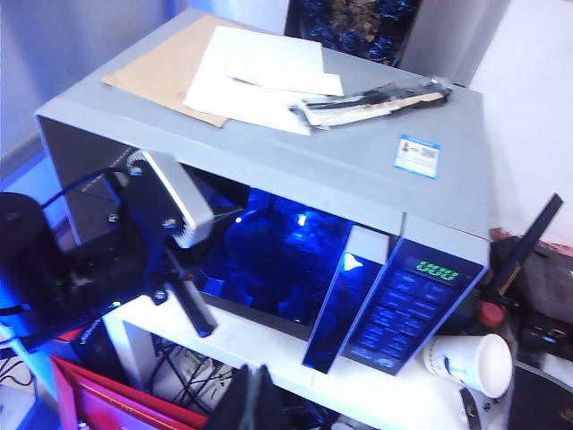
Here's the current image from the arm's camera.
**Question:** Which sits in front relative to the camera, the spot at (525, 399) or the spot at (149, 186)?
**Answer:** the spot at (149, 186)

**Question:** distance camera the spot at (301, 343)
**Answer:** 540 mm

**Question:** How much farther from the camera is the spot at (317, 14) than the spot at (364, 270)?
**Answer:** 334 mm

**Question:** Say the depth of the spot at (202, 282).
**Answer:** 528 mm

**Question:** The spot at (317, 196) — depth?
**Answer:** 373 mm

